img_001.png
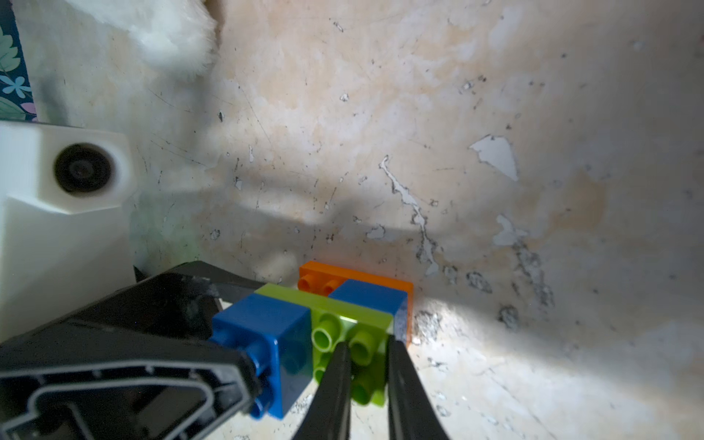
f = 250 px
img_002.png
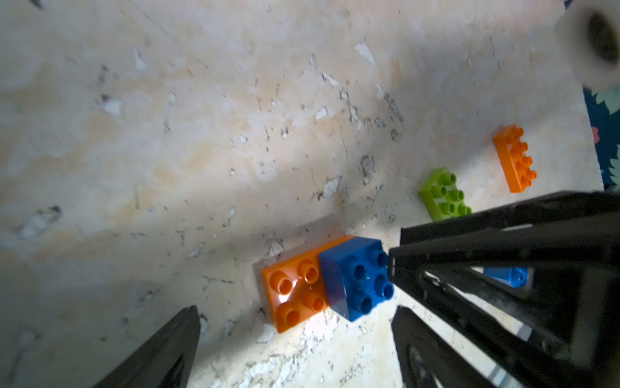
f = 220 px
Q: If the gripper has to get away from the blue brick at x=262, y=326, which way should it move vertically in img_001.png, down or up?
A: Down.
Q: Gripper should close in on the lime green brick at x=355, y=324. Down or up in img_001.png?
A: Up.
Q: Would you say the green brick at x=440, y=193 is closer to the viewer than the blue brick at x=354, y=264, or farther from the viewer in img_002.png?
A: Farther.
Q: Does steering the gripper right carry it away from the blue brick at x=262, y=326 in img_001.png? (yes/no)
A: Yes.
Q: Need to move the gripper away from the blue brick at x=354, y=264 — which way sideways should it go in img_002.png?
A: Left.
